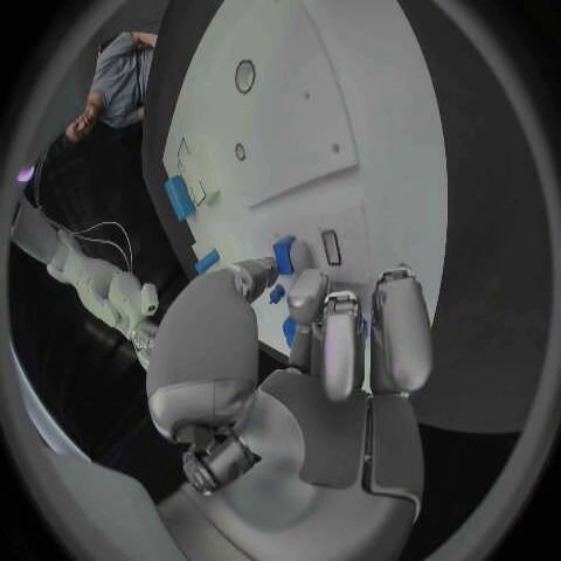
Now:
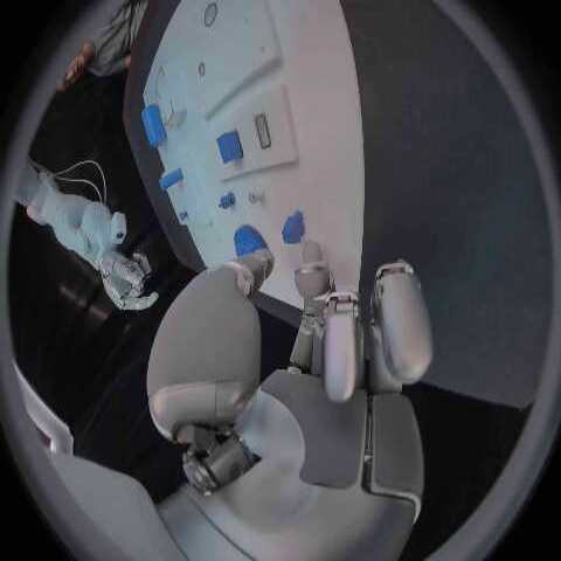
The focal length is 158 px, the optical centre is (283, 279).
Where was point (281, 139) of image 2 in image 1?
[354, 261]
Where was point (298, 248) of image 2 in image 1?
hidden
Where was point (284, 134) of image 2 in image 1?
[359, 257]
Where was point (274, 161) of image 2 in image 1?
[343, 279]
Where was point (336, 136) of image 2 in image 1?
[414, 264]
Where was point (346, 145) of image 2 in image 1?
[423, 273]
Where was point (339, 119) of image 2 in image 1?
[420, 249]
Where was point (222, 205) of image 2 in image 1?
[274, 301]
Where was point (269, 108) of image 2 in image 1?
[342, 224]
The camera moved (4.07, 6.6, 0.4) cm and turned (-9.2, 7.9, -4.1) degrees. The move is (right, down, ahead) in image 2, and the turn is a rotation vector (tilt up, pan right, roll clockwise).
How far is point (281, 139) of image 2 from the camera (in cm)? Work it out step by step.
Match in image 1: (354, 261)
Lens distortion: too large to triangulate
Estimated depth ~ 11.1 cm
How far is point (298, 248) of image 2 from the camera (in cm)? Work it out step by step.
Match in image 1: hidden, so can't triangulate
Estimated depth ~ 17.8 cm
